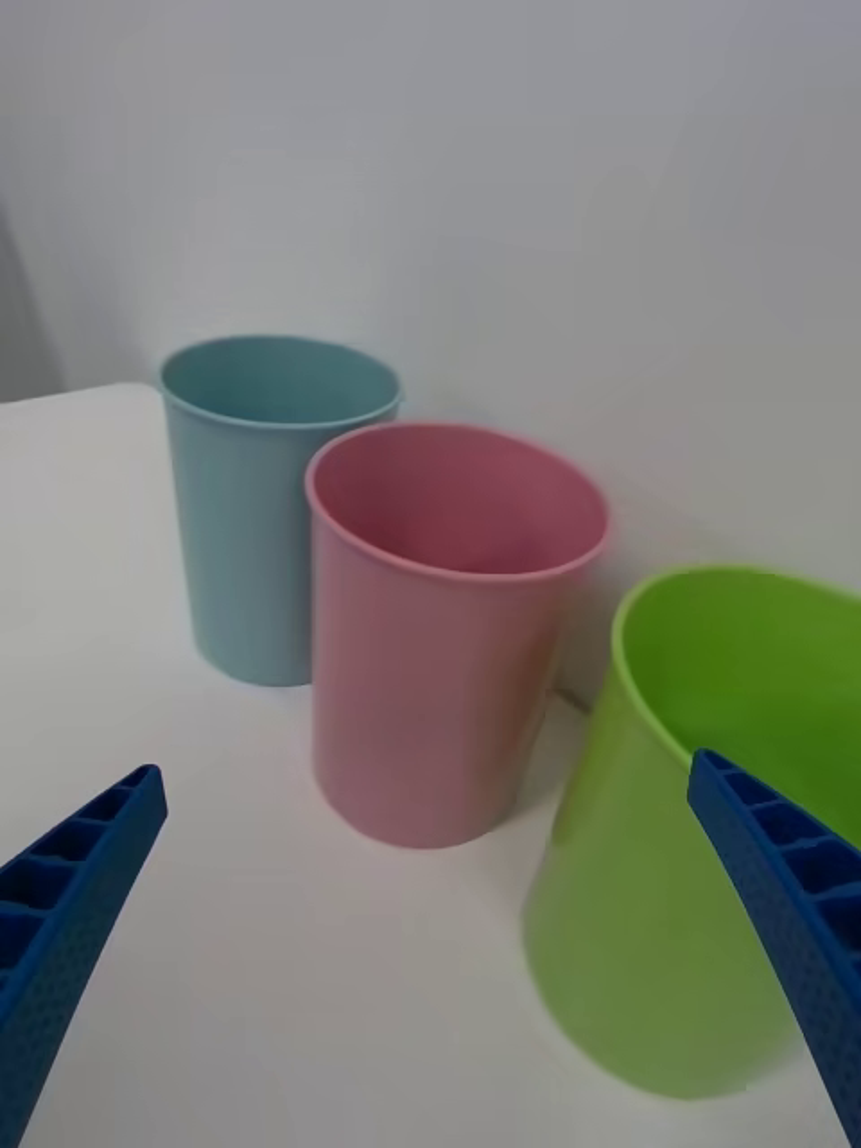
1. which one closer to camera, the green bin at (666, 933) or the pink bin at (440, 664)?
The green bin
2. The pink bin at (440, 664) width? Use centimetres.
14.1 centimetres
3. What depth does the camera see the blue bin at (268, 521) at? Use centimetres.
45.7 centimetres
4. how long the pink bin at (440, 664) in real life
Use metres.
0.267 metres
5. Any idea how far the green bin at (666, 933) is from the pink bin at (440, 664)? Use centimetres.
15.1 centimetres
